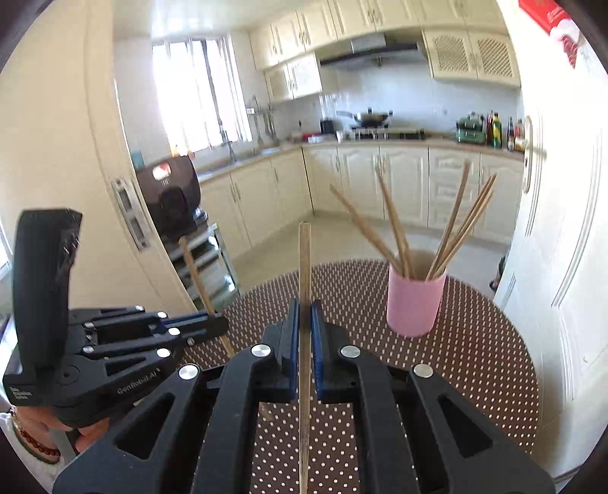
<question>How far away does the point at x=255, y=196 sit from the point where this was shot? Answer in metres. A rough figure will do. Answer in JSON.</question>
<answer>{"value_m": 1.8}</answer>
<question>If you stretched a string from the point at x=255, y=196 straight to the point at x=382, y=391, how long would it be? Answer in metres. A rough figure will do. Answer in JSON.</question>
<answer>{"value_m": 1.9}</answer>
<question>Camera-to-point at x=348, y=225 range? Answer in metres. A rough figure will do. Answer in JSON.</question>
<answer>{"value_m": 2.1}</answer>
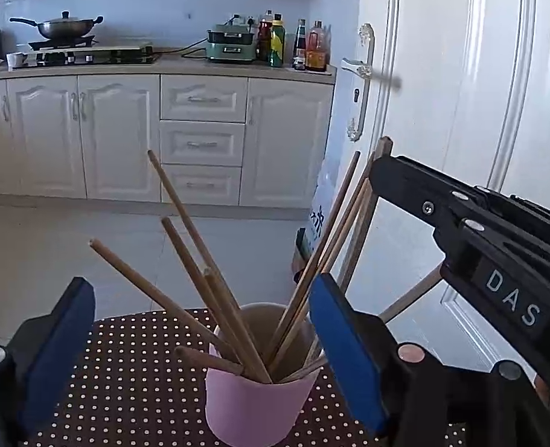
<question>How far away does the point at x=313, y=217 sit from the point where this was shot? Answer in metres. A rough figure will do. Answer in JSON.</question>
<answer>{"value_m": 1.4}</answer>
<question>If you stretched a string from the point at x=79, y=212 straight to the point at x=86, y=422, how long would it be? Answer in metres. A rough figure will do. Answer in JSON.</question>
<answer>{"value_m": 1.7}</answer>
<question>Camera-to-point at x=307, y=257 range? Answer in metres. A rough figure will do. Answer in JSON.</question>
<answer>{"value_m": 1.3}</answer>
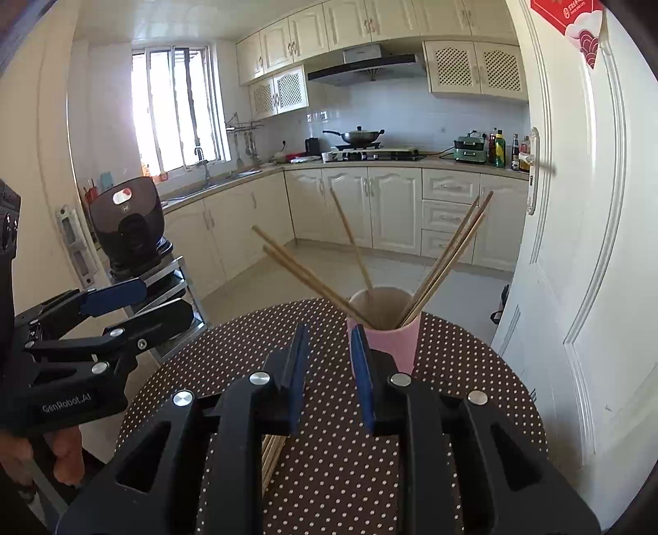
<question>How far away does the point at x=392, y=439 sit from the point where this was shot? Answer in metres. A rough figure will do. Answer in JSON.</question>
<answer>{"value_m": 0.2}</answer>
<question>If you stretched a string from the point at x=392, y=439 straight to the point at x=440, y=321, how long would it be? Answer in metres. A rough figure will do. Answer in JSON.</question>
<answer>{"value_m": 0.2}</answer>
<question>Camera-to-point at x=296, y=197 range? Answer in metres. A rough figure will do. Answer in JSON.</question>
<answer>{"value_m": 2.2}</answer>
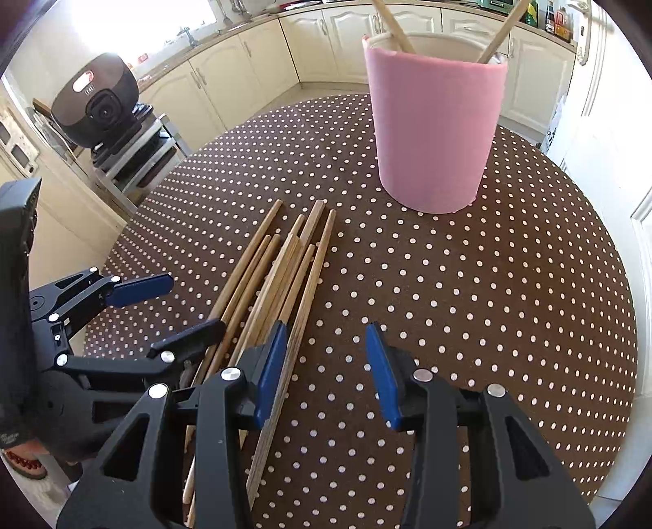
<question>How far away does the point at x=133, y=384 sit from the point where this was shot? Answer in metres. A rough figure will do. Answer in JSON.</question>
<answer>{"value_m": 0.1}</answer>
<question>If you stretched a string from the point at x=424, y=221 straight to the point at x=454, y=106, how long would it be? Answer in metres. A rough figure will do. Answer in JSON.</question>
<answer>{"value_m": 0.1}</answer>
<question>Camera-to-point at x=290, y=464 range? Answer in metres. A rough figure will do. Answer in JSON.</question>
<answer>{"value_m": 0.1}</answer>
